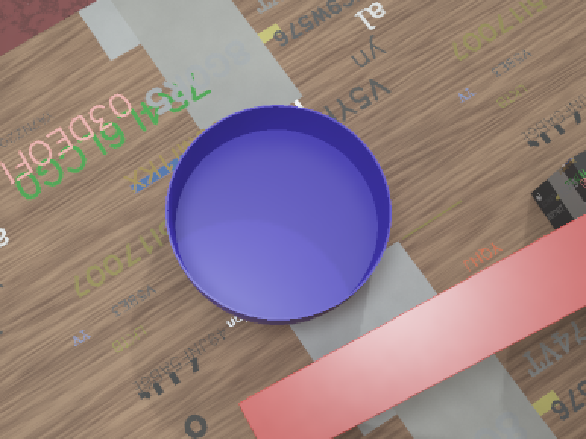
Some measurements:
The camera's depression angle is 72 degrees.
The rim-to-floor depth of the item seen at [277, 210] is 0.031 meters.
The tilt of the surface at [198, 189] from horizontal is 0 degrees.
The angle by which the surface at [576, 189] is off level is 90 degrees.
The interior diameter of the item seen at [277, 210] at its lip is 0.136 meters.
